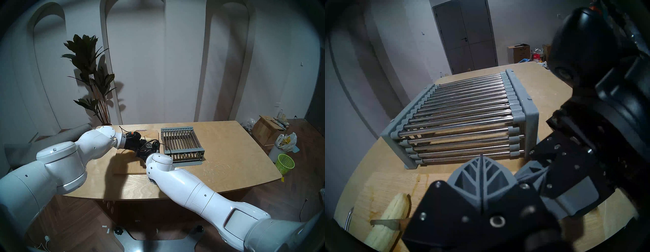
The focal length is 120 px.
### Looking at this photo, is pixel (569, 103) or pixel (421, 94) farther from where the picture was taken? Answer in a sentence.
Pixel (421, 94), it's more distant.

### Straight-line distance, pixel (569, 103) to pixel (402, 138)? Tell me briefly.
About 221 mm.

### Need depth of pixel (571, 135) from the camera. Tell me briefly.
Maybe 90 mm.

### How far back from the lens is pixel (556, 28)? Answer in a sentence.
That's 2984 mm.

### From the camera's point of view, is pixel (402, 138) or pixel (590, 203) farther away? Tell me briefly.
Looks like pixel (402, 138).

